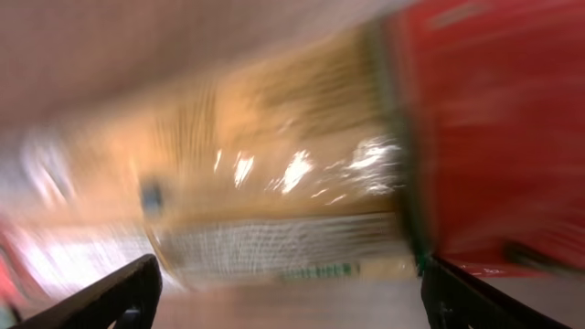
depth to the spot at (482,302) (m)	0.066
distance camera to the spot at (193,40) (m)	0.120
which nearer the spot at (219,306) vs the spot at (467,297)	spot at (467,297)
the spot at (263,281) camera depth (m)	0.139
